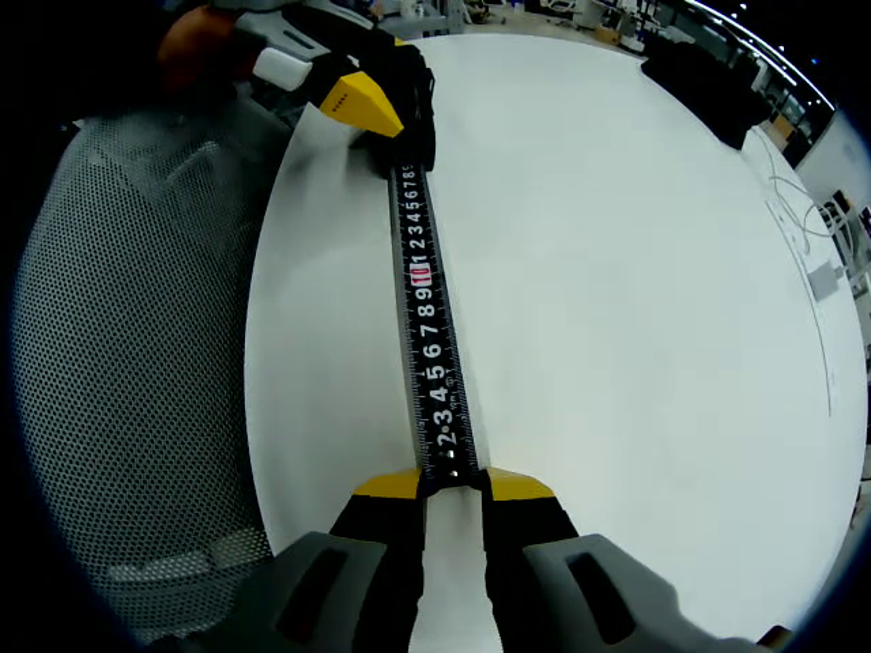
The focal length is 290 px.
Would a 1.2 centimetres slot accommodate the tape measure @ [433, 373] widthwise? No
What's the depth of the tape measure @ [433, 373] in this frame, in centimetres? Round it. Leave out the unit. 13
